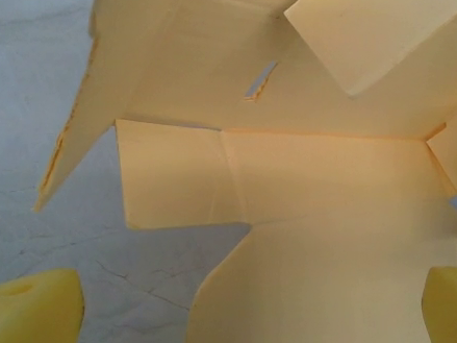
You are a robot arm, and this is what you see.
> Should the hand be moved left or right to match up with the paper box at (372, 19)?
right
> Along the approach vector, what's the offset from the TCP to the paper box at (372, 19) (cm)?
2.9
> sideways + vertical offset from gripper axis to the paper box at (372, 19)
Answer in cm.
right: 2.8 and up: 5.5
